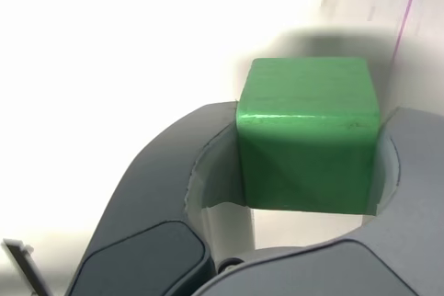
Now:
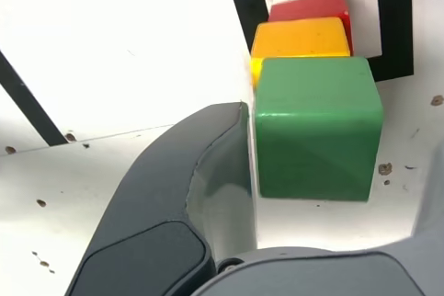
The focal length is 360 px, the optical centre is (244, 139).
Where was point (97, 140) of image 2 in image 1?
out of view
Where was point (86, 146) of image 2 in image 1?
out of view
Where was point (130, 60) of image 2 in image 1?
out of view
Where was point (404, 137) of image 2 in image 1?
out of view
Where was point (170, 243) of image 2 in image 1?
on the gripper
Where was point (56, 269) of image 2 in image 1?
out of view
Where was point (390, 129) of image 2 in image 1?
out of view
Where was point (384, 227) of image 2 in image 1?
out of view
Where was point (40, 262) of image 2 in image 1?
out of view
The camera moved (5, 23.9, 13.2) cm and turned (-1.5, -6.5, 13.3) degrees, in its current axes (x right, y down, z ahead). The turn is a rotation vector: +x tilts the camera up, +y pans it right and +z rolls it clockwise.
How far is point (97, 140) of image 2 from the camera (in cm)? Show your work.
Same point in image 1: out of view, so can't triangulate
Depth by eye ≈ 29.0 cm
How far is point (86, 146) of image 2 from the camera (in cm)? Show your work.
Same point in image 1: out of view, so can't triangulate
Depth by eye ≈ 29.6 cm
